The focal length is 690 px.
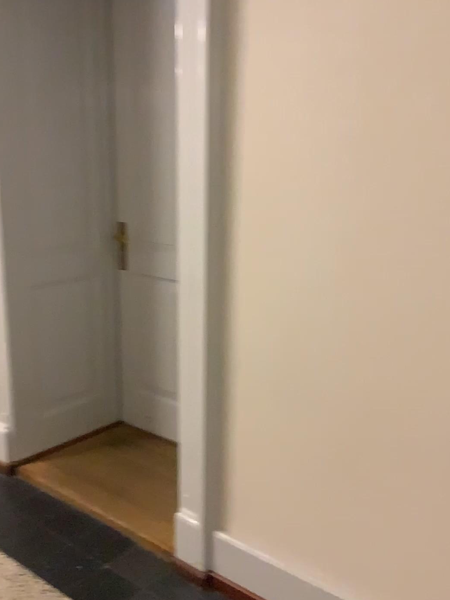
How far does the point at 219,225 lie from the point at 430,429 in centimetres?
82

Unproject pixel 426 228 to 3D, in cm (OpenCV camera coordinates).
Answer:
(49, -17, 171)

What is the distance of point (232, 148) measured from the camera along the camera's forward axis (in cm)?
200

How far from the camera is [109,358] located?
3.45 meters

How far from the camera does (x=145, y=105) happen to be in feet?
9.65

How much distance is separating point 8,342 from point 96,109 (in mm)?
1142

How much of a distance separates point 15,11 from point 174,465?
2.02m

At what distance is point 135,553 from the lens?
8.20 feet

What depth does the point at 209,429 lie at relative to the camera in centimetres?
224

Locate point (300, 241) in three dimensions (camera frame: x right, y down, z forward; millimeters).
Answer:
(211, -163, 1939)

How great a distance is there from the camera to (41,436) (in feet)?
10.6

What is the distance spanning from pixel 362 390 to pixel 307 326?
0.77 feet

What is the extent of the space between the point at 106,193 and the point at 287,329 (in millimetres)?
1596

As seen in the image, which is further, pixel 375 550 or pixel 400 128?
pixel 375 550

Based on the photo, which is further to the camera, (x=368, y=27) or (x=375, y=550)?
(x=375, y=550)

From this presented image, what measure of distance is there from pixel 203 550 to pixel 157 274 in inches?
47.0

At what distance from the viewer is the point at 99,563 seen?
2.44m

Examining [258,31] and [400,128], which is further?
[258,31]

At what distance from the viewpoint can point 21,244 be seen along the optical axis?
9.72ft

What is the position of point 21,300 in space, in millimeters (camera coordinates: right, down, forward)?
(-894, 1, 3000)

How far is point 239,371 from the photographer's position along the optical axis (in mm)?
2136
